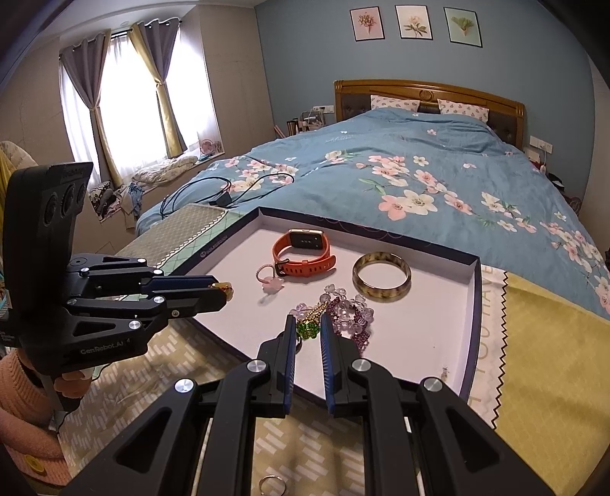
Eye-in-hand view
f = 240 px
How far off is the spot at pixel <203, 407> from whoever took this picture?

6.4 cm

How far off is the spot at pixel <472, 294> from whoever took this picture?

18.6 cm

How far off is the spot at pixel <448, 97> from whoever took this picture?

129.8 cm

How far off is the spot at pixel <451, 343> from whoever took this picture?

16.6 cm

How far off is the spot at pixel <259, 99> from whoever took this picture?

225.3 cm

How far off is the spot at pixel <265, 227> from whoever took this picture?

34.2 cm

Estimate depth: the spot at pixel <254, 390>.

7.2 cm

